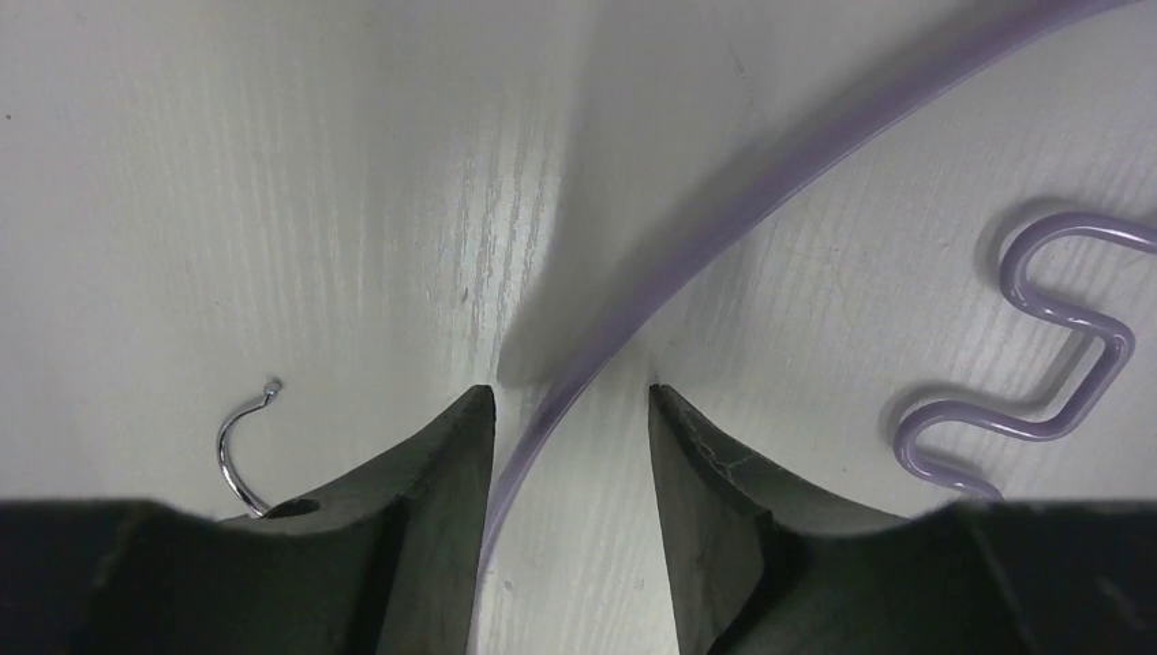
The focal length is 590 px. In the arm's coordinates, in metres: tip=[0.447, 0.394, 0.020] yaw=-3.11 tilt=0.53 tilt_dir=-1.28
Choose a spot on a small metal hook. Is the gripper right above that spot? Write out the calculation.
Small metal hook: at (258, 403)
Going straight down, the gripper lands at: (573, 385)
Offset right in the image ≈ -0.094 m
Offset up in the image ≈ -0.014 m
Image right, in the arm's axes = (cos(yaw), sin(yaw)) = (cos(-3.11), sin(-3.11)) = (-1.000, -0.032)
Image up, in the arm's axes = (-sin(yaw), cos(yaw)) = (0.032, -1.000)
Move = offset right × image right + offset up × image up = -0.094 × (-1.000, -0.032) + (-0.014) × (0.032, -1.000) = (0.094, 0.017) m
Target = tip + move = (0.447, 0.394) + (0.094, 0.017) = (0.541, 0.411) m
Length of the move = √(0.094² + 0.017²) = 0.096 m
Lined up (within 0.02 m)? 0.096 ≥ 0.02, so no
